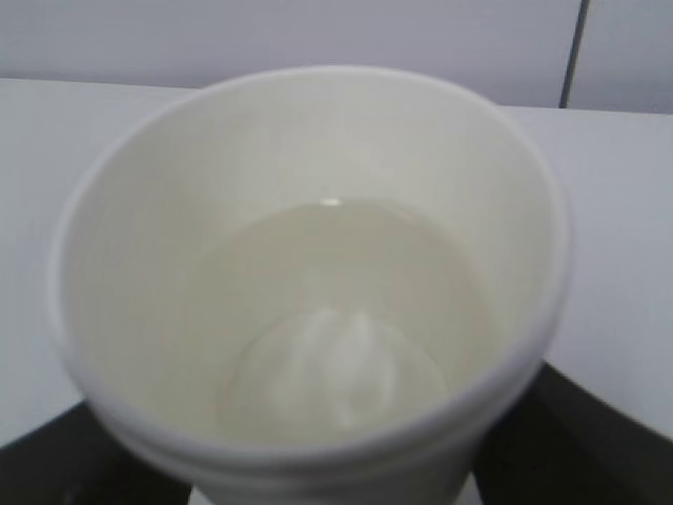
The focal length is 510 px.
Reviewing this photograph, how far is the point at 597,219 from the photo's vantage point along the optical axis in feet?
0.681

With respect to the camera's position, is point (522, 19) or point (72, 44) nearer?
point (522, 19)

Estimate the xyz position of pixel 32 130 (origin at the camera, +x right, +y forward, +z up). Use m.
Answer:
(-0.185, 0.313, 0.062)

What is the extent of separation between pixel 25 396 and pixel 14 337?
0.099 ft

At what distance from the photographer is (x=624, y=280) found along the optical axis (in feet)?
0.606

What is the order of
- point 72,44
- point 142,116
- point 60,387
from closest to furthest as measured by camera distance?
1. point 60,387
2. point 142,116
3. point 72,44

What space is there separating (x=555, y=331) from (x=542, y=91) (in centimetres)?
15.9

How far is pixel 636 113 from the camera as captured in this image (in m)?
0.258

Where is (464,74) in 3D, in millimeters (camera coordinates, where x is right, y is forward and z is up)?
(69, 287, 88)

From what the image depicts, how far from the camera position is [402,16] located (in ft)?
0.907

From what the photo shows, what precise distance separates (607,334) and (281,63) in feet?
0.773

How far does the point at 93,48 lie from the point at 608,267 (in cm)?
34.0

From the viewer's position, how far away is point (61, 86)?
14.01 inches

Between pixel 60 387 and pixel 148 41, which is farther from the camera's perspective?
pixel 148 41

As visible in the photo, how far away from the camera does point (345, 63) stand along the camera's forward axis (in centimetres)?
30.5

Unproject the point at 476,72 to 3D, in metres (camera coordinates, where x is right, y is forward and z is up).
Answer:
(0.076, 0.284, 0.089)

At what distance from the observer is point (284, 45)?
1.012ft

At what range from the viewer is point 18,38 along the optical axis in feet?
1.202

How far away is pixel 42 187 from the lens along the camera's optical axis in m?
0.268

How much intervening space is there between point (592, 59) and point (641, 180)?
0.256 ft

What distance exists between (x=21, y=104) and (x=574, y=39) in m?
0.336

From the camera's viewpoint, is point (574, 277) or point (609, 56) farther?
point (609, 56)

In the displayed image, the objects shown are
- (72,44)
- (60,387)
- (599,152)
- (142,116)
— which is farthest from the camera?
(72,44)
